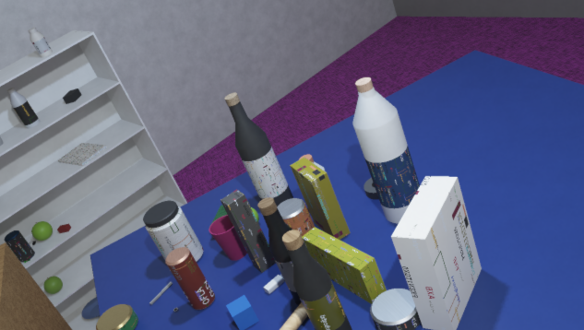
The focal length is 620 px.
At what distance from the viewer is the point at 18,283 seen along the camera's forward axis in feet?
4.862

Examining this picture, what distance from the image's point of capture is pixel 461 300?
1.017m

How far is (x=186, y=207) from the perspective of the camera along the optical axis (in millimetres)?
1655

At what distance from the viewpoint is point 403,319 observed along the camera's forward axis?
1012mm

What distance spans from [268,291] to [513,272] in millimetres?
464

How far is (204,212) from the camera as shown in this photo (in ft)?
5.255

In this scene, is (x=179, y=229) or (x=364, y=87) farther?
(x=179, y=229)

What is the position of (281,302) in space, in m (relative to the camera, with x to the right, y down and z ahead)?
(-0.020, 0.270, 1.202)

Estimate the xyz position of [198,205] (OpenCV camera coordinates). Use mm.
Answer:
(-249, 107, 1645)

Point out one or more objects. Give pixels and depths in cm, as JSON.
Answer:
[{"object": "can", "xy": [190, 277], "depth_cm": 122.7}, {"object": "cup", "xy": [227, 238], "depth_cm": 133.3}, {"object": "bottle", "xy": [385, 150], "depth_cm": 118.9}]

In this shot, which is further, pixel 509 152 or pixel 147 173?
pixel 147 173

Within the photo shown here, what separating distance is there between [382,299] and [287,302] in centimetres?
21.4

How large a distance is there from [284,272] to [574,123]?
72.5cm

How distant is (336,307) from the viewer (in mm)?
1026

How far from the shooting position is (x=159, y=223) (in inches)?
53.05

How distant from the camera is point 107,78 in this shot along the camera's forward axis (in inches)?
104.05

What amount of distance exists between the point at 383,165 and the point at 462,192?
0.206 m
